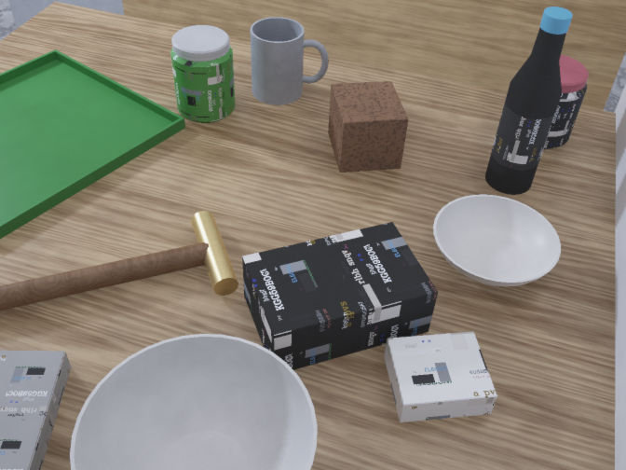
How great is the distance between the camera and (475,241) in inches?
31.37

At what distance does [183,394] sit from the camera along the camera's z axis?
2.018 feet

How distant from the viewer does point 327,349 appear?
659 millimetres

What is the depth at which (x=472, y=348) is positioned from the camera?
65.2cm

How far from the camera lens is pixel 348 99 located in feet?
2.855

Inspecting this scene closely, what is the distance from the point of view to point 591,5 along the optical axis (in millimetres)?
1140

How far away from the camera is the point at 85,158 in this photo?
885 mm

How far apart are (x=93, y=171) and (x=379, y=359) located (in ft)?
1.408

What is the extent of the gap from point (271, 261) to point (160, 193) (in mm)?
235

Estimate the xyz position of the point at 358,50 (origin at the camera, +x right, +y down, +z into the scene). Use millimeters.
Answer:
(89, -361, 1334)

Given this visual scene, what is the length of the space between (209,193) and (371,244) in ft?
0.811

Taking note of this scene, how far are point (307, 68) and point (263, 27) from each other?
0.118 metres

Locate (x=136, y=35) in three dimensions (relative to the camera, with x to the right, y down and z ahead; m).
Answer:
(-0.292, -0.329, 1.128)

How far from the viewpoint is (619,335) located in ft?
2.266

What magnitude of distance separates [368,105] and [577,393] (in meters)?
0.421

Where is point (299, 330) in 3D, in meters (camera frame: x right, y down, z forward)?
(-0.012, 0.087, 0.622)

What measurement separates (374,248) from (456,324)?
119 mm

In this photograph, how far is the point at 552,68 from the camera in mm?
758
